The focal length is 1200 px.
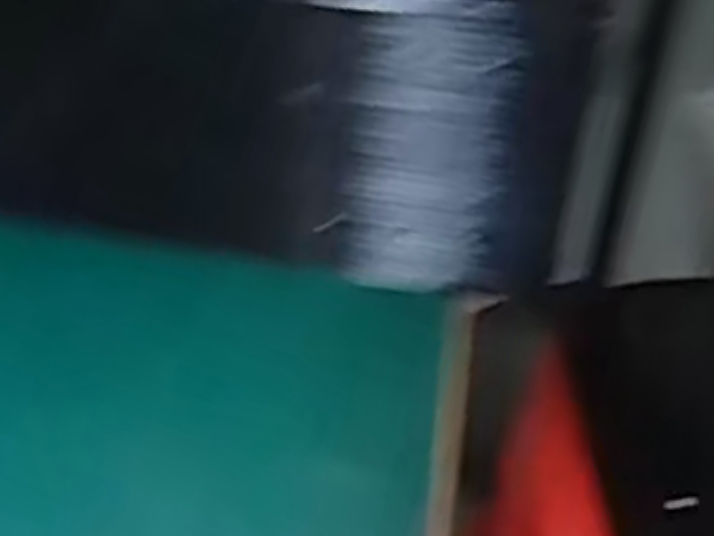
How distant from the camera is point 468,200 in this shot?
62.5cm

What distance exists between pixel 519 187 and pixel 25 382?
289 millimetres

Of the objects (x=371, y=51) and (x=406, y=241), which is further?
(x=406, y=241)

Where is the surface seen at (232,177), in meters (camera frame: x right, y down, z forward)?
(-0.075, -0.054, 0.720)

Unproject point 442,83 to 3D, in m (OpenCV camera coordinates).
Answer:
(0.041, -0.088, 0.573)

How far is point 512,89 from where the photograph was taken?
1.884 feet

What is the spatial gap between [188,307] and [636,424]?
1.559ft

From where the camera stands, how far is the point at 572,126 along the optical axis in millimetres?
594

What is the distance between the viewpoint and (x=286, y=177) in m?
0.71

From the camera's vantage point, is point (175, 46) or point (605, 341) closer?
point (175, 46)

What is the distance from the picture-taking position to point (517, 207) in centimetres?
62.8

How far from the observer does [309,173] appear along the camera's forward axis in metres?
0.70

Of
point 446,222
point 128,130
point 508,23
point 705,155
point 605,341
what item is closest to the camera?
point 508,23

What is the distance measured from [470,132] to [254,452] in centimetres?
22.8

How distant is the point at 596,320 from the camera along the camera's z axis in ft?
3.29

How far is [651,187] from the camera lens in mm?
1164

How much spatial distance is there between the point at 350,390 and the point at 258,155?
0.14 metres

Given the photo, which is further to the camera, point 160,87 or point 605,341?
point 605,341

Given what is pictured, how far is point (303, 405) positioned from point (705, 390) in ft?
1.45

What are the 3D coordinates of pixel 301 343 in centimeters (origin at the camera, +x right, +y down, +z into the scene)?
(-3.2, 4.2, 68.8)

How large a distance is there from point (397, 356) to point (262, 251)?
0.12 m

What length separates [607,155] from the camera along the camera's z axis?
45.08 inches

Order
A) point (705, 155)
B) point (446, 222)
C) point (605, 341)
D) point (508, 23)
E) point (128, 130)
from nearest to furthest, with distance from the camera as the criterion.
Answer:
point (508, 23), point (446, 222), point (128, 130), point (605, 341), point (705, 155)
